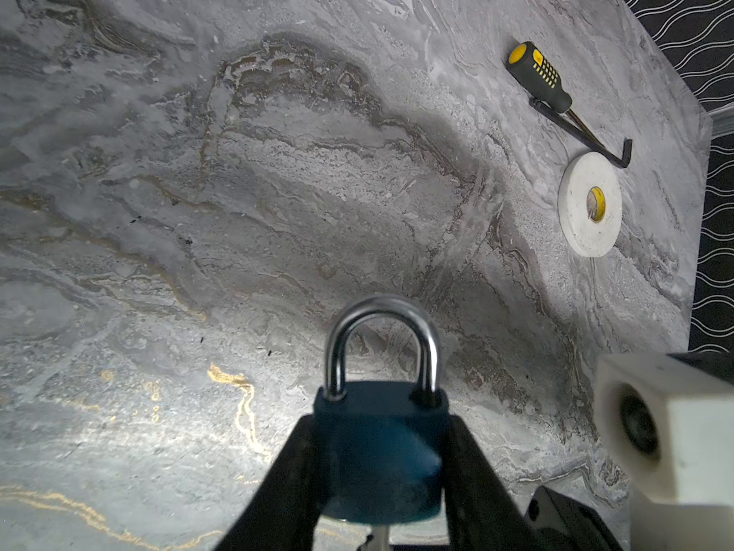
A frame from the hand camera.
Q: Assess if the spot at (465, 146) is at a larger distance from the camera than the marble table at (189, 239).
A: Yes.
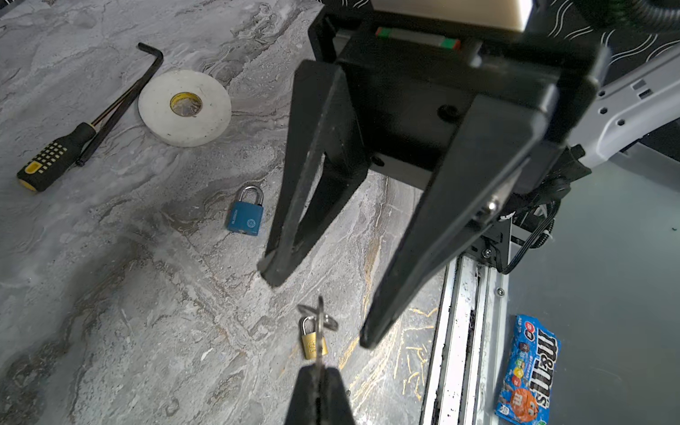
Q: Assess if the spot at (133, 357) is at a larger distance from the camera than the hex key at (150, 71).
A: No.
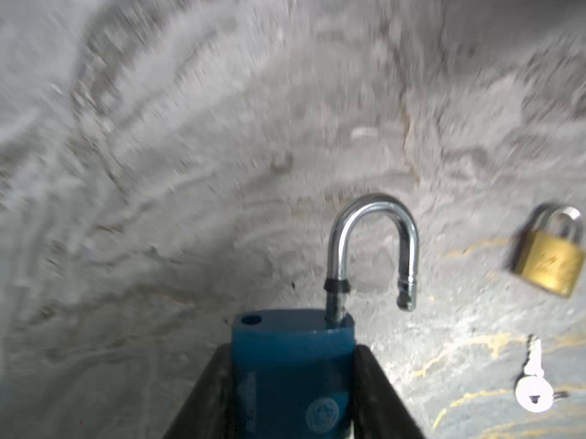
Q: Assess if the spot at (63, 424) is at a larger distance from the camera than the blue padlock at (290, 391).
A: Yes.
